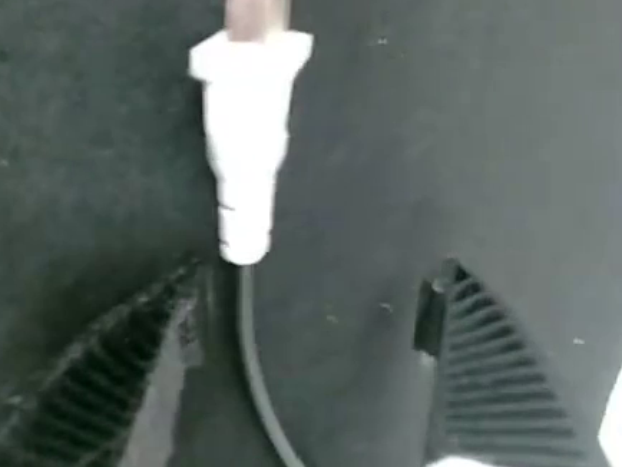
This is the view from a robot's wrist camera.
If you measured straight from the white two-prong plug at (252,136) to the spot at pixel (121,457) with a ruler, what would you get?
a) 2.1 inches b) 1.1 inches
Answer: a)
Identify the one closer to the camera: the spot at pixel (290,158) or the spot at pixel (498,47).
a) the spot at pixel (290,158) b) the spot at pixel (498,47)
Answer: a)
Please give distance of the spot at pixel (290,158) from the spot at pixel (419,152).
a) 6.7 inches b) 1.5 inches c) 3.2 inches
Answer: b)
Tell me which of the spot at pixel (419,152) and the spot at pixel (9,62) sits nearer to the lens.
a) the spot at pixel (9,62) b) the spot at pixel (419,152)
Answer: a)
